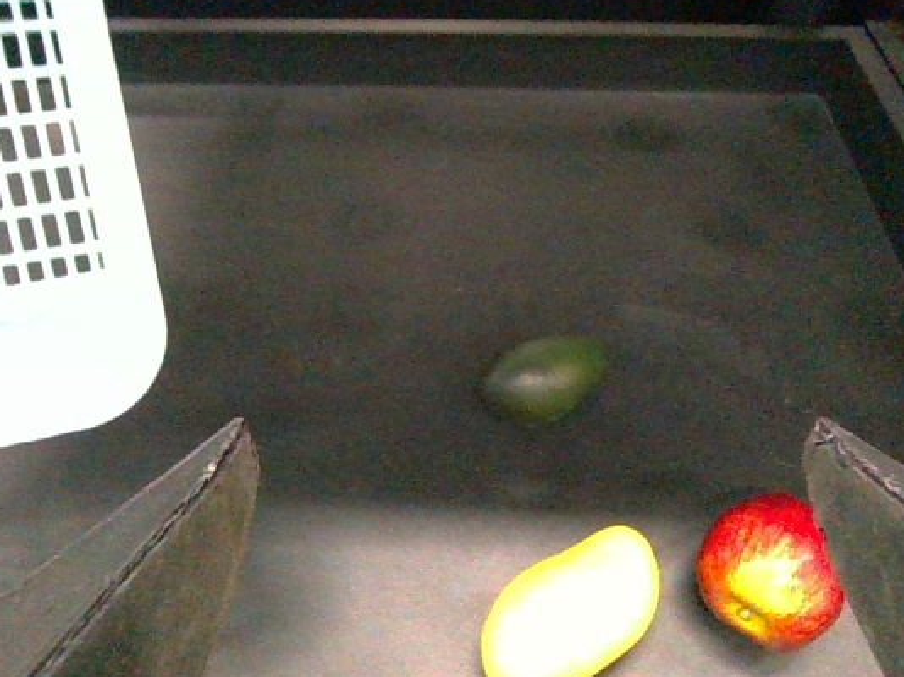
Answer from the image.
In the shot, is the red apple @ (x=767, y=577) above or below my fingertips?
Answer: Below.
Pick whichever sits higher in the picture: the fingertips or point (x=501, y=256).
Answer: Point (x=501, y=256).
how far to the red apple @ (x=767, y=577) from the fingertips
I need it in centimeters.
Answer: 31.6 cm.
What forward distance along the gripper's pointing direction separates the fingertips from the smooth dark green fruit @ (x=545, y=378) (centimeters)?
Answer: 28.8 cm.
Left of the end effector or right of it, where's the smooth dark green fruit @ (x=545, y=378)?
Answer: Right.
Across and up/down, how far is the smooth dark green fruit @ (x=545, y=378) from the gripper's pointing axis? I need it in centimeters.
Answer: Right 4.8 cm and down 21.3 cm.
